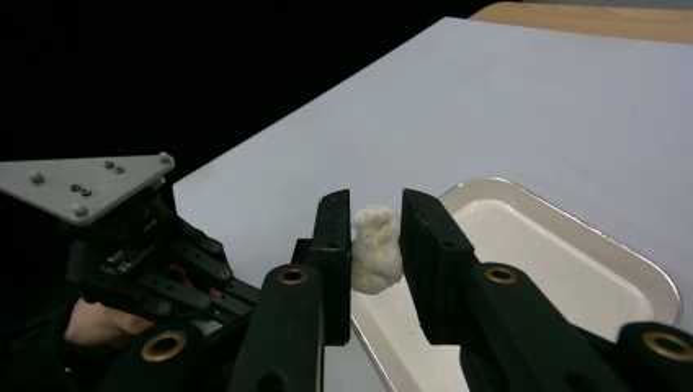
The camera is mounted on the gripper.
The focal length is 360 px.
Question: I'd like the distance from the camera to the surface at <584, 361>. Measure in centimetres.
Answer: It's roughly 4.7 cm from the lens.

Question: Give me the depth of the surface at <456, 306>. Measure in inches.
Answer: The camera is 2.9 in from the surface at <456, 306>.

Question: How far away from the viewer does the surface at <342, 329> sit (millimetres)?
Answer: It's 79 mm away.

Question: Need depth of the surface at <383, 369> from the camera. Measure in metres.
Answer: It's about 0.200 m away.

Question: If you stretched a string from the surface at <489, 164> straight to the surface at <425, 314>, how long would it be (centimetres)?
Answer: Around 25.5 cm.

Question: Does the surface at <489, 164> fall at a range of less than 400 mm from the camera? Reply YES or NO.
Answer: YES

